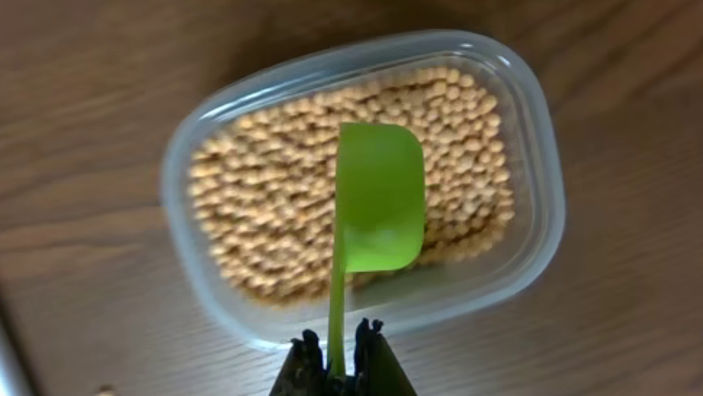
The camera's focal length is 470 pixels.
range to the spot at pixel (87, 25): 9.8 inches
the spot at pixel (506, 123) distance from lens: 8.2 inches
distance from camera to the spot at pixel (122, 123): 10.2 inches
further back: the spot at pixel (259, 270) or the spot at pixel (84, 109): The spot at pixel (84, 109)
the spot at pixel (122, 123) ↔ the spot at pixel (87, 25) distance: 2.2 inches
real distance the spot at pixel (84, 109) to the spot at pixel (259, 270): 5.6 inches
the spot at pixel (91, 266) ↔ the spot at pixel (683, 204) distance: 13.6 inches
